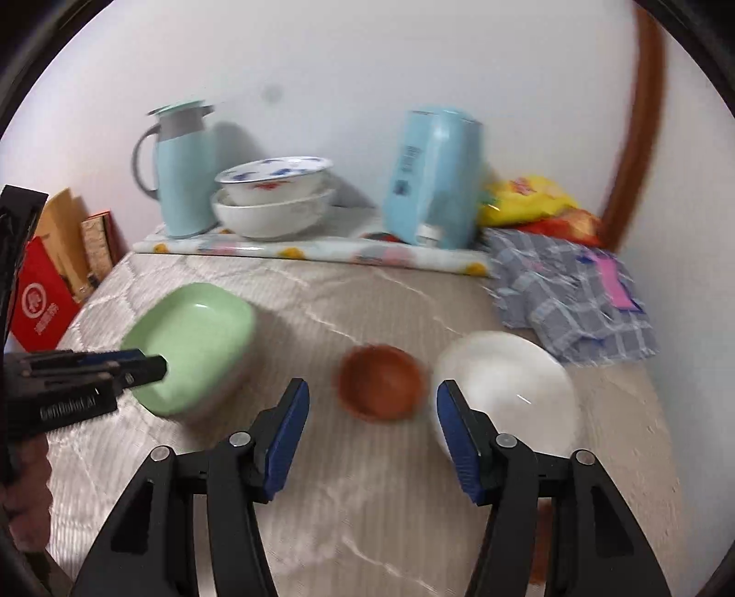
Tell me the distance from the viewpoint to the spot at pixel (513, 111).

about 36 cm

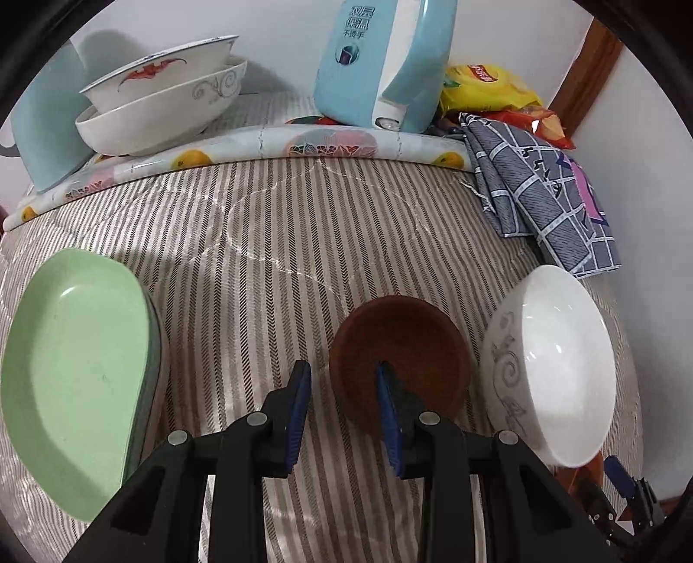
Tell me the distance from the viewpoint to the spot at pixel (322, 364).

about 14 cm

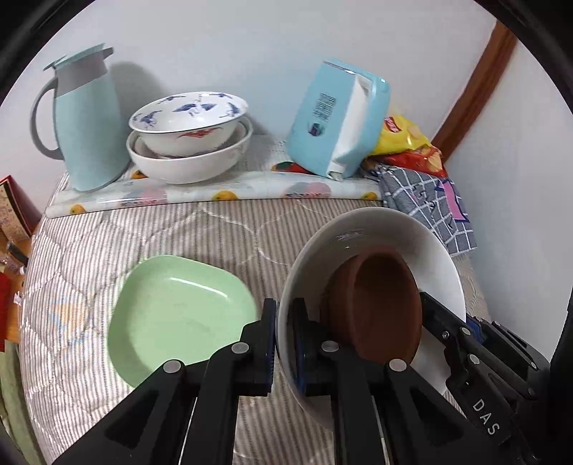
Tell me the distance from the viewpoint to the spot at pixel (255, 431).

about 17 cm

